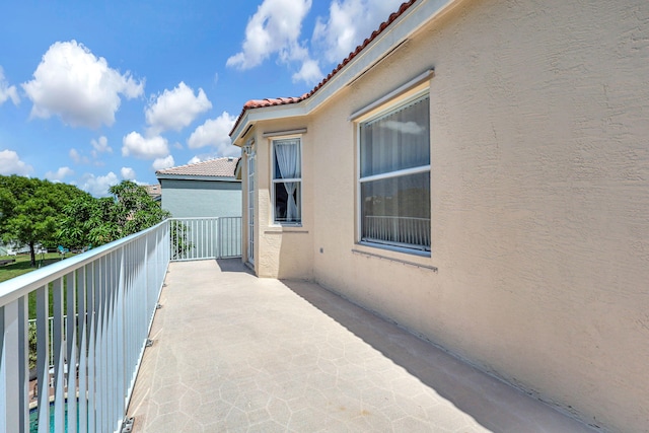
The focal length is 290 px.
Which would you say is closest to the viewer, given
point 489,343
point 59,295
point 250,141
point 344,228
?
point 59,295

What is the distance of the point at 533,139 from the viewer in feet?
8.62

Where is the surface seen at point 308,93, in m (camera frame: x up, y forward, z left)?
(2.69, 6.43, 0.34)

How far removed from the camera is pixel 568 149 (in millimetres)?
2391

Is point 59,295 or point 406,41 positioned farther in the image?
point 406,41

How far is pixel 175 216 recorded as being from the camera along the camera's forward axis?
16500 mm

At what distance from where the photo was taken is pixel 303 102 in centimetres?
667

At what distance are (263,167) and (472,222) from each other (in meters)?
5.31

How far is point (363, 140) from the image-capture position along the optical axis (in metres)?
5.39

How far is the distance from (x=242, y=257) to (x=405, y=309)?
22.2 ft

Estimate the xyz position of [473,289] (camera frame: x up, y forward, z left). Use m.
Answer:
(-0.79, 3.19, -1.61)

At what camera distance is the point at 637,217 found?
6.72 ft

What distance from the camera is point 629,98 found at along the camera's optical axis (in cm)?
208

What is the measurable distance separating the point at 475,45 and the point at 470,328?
10.1ft

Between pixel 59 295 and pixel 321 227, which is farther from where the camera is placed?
pixel 321 227

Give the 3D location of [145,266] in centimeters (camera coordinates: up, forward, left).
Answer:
(-63, 371, 226)

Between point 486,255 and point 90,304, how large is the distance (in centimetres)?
330

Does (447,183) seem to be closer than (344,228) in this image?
Yes

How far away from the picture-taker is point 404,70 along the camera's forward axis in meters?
4.17

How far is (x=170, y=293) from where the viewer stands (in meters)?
6.13

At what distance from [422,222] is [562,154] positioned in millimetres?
1879

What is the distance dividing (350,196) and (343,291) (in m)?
1.88

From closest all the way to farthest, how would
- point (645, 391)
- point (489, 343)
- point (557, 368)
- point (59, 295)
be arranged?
point (59, 295) → point (645, 391) → point (557, 368) → point (489, 343)
